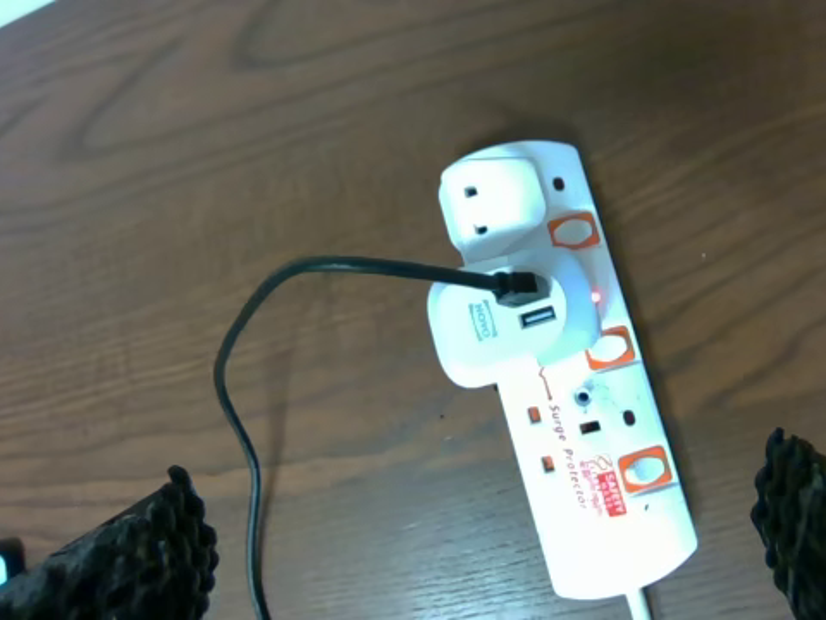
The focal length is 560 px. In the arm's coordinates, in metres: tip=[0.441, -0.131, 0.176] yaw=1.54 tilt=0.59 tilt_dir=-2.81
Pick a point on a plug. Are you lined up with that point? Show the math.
Plug: pixel (493, 334)
Where the gripper would land: (549, 428)
Offset right in the image ≈ -0.019 m
Offset up in the image ≈ 0.040 m
Image right, in the arm's axes = (cos(yaw), sin(yaw)) = (cos(1.54), sin(1.54)) = (0.031, 1.000)
Image up, in the arm's axes = (-sin(yaw), cos(yaw)) = (-1.000, 0.031)
Move = offset right × image right + offset up × image up = -0.019 × (0.031, 1.000) + 0.040 × (-1.000, 0.031) = (-0.041, -0.018) m
New position = tip + move = (0.441, -0.131) + (-0.041, -0.018) = (0.400, -0.149) m
Distance to move = √((-0.041)² + (-0.018)²) = 0.045 m
Lined up (within 0.02 m)? 0.045 ≥ 0.02, so no
